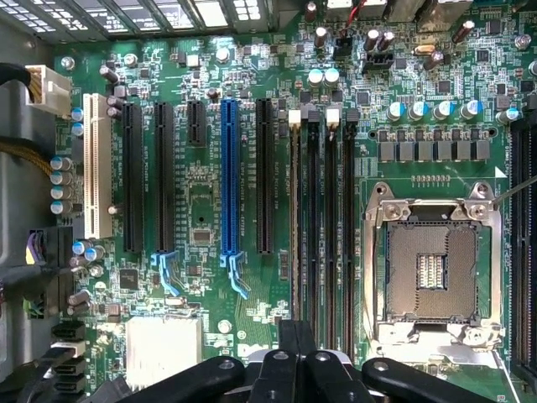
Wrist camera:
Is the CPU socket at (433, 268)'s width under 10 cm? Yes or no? Yes
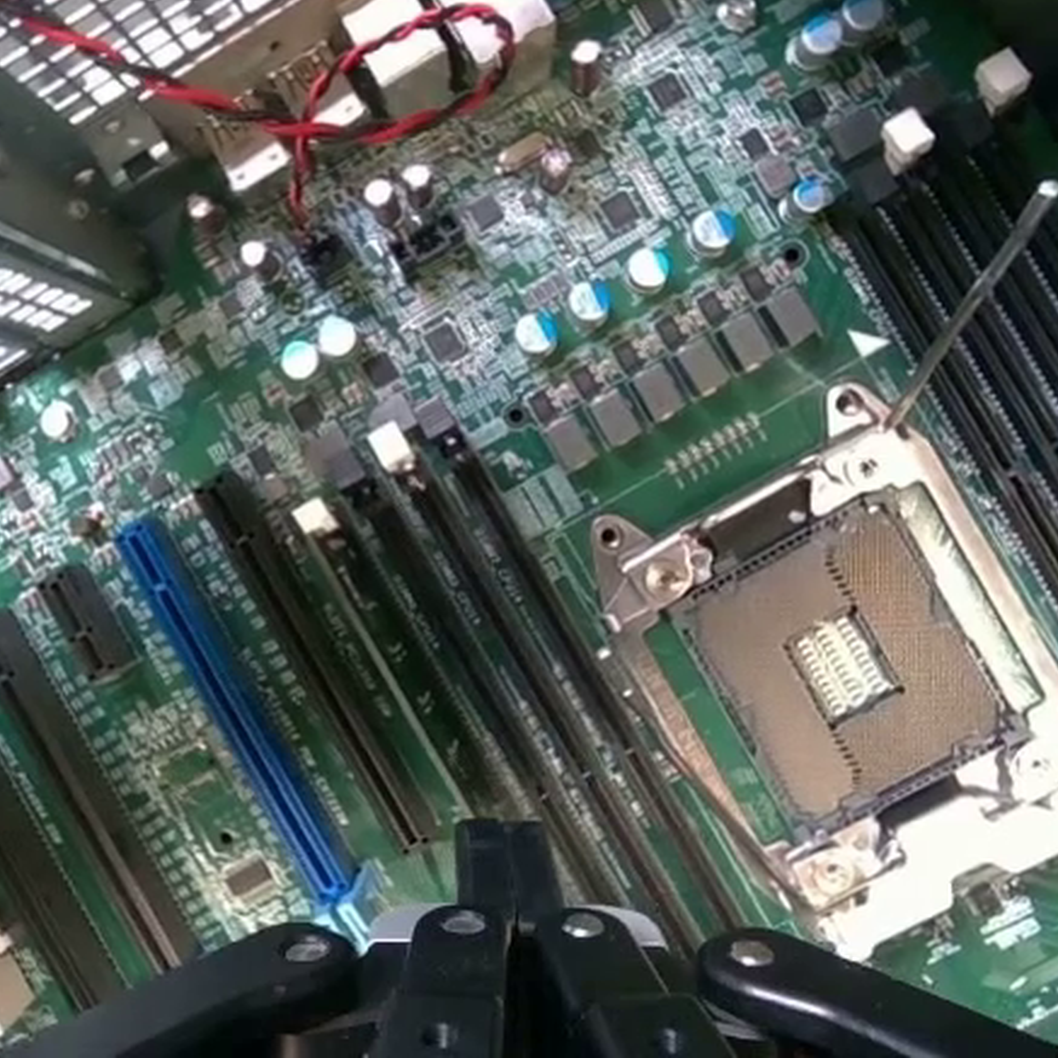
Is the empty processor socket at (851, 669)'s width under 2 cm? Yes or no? No
